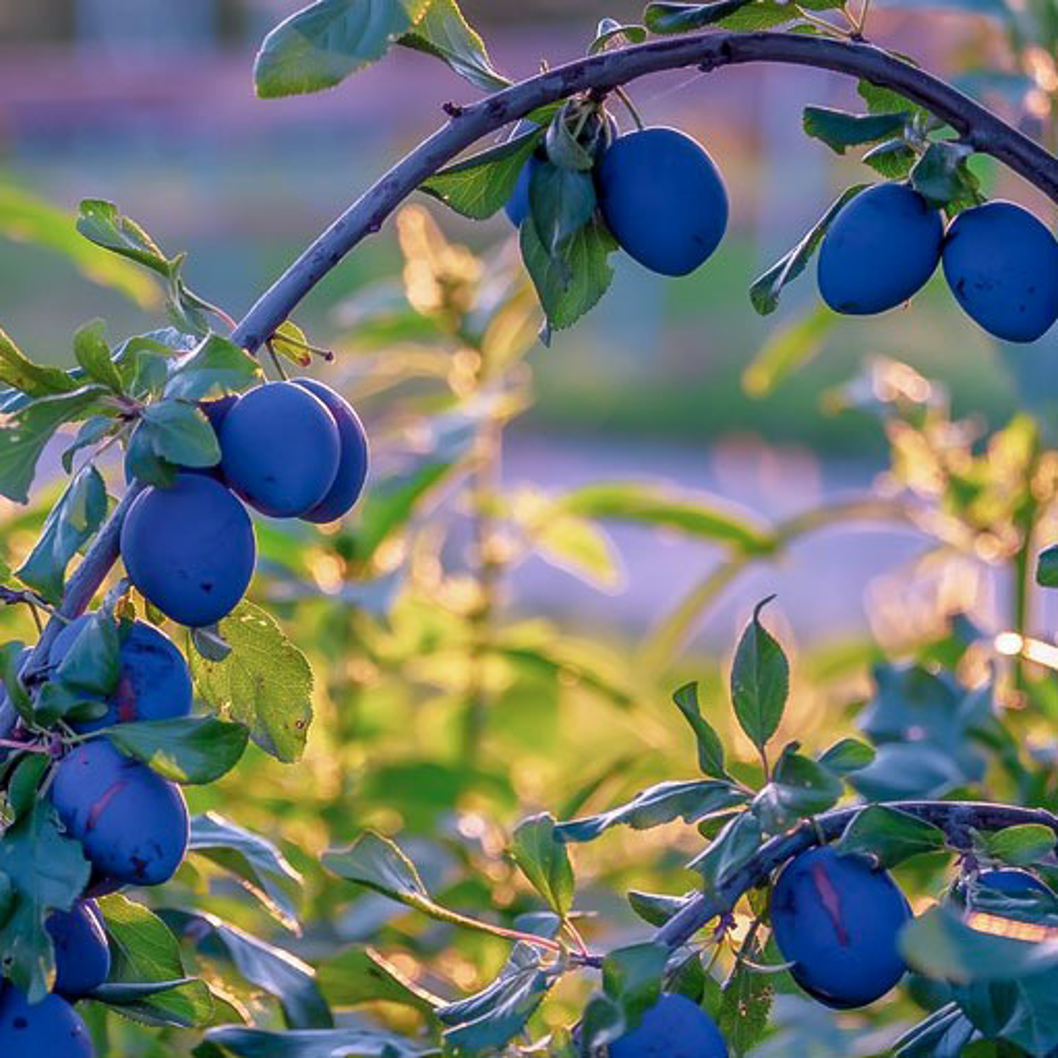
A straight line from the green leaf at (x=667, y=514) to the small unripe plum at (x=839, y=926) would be seventy-three centimetres long.
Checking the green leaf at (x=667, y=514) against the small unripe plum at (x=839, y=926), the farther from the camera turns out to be the green leaf.
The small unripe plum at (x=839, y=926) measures three centimetres across.
